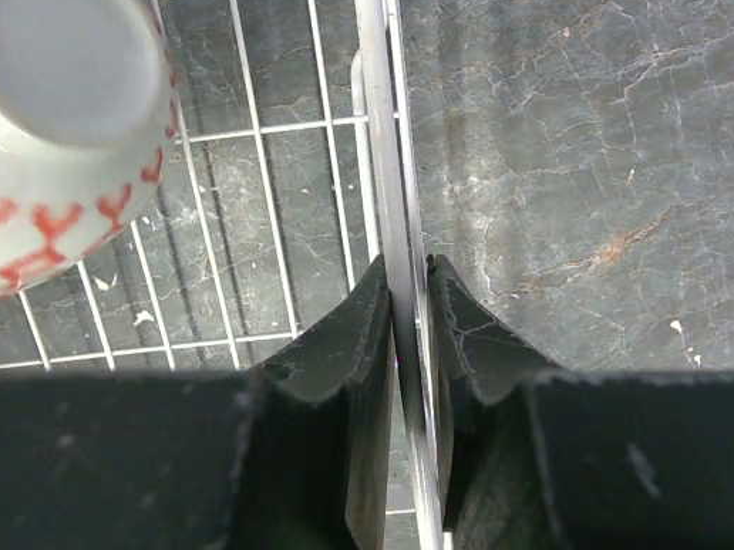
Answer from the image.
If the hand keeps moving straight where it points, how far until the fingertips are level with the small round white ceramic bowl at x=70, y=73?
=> 3.1cm more.
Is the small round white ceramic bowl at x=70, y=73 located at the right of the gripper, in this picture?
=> No
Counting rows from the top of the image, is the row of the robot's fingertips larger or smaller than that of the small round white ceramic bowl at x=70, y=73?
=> The row number is larger for the robot's fingertips.
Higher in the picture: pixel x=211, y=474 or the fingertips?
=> In the picture, the fingertips appear higher than pixel x=211, y=474.
